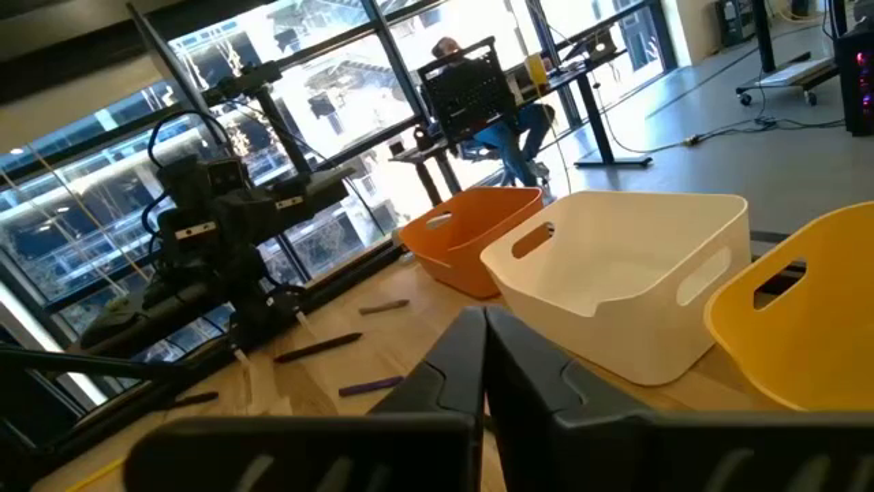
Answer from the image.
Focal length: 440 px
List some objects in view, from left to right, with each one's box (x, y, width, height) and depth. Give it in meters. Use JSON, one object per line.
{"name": "orange plastic basket", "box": [400, 187, 142, 112], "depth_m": 0.671}
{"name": "white plastic basket", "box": [481, 191, 270, 194], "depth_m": 0.421}
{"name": "yellow plastic basket", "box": [705, 202, 169, 208], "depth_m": 0.251}

